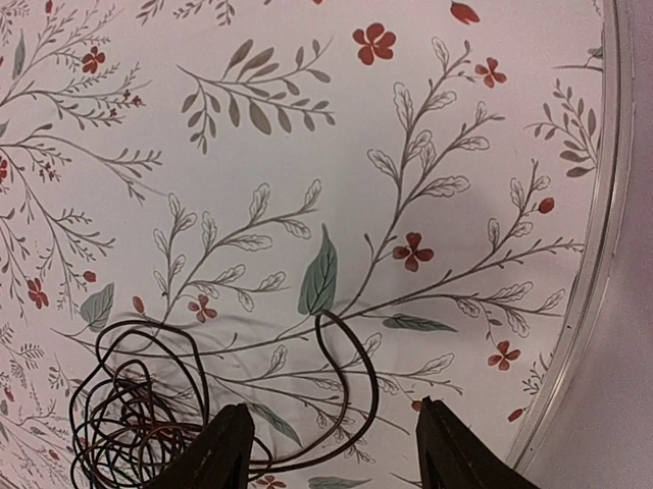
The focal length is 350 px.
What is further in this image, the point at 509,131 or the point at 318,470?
the point at 318,470

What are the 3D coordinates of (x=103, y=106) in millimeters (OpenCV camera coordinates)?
(-100, -61, 125)

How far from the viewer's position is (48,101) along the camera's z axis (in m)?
0.127

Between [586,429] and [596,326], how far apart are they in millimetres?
52

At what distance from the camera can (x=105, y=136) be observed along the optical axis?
127 mm

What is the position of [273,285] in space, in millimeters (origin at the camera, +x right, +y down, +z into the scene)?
(-21, 17, 131)

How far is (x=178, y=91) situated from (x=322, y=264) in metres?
0.090

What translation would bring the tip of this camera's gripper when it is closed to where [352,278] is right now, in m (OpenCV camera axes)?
(0.008, -0.039, 0.035)

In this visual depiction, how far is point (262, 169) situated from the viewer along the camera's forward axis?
0.409 ft

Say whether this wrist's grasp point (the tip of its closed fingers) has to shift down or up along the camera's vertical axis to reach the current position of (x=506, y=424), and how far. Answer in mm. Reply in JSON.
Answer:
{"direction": "down", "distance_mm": 34}

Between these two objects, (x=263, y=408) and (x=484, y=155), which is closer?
(x=484, y=155)

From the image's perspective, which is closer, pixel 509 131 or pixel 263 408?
pixel 509 131

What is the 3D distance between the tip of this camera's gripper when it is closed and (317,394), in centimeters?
4.7

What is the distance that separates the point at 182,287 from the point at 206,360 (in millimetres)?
34

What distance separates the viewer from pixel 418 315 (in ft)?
0.422

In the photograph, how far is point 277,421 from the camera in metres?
0.142

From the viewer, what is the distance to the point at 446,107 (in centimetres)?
11.5

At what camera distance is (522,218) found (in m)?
0.119

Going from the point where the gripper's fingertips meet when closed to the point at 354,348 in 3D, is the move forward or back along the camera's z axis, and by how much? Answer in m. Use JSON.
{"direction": "forward", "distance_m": 0.040}

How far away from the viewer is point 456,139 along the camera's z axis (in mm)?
117

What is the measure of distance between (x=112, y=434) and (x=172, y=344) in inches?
3.15

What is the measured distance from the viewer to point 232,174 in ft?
0.412

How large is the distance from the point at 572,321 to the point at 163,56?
20.9 centimetres

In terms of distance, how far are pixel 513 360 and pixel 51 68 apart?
26.2 centimetres

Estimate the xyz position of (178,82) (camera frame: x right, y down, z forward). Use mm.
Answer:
(-60, -65, 121)
